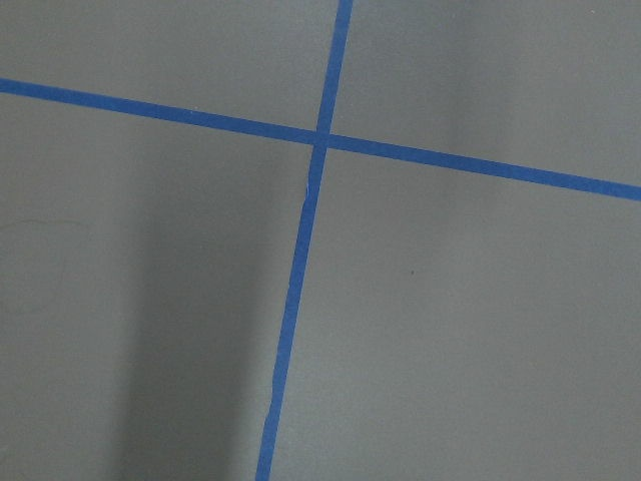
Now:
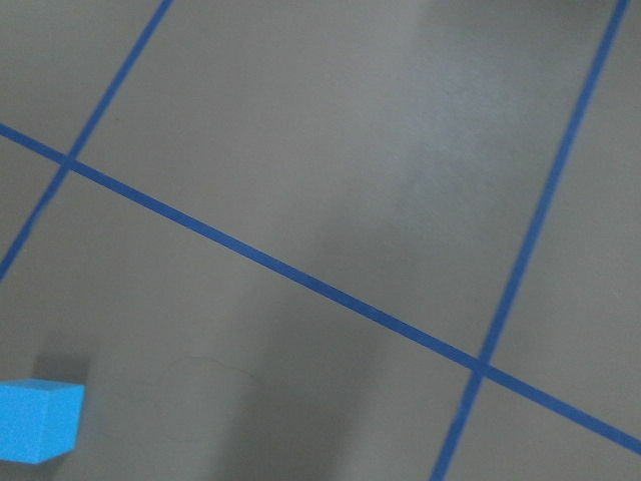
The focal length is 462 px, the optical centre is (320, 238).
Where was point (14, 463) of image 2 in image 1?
out of view
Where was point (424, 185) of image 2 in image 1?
out of view
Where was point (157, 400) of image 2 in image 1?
out of view
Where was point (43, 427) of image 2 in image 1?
out of view
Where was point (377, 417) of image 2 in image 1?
[225, 223]
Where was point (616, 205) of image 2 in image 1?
out of view
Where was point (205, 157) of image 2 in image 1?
out of view
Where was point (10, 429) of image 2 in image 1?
out of view
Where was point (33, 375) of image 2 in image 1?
out of view
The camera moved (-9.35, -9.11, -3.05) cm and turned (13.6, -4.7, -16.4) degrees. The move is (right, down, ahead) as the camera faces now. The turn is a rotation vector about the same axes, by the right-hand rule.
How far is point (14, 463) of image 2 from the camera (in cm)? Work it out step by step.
Same point in image 1: out of view, so can't triangulate
Depth ~ 37.8 cm
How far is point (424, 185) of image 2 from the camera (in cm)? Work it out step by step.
Same point in image 1: out of view, so can't triangulate
Depth ~ 41.3 cm
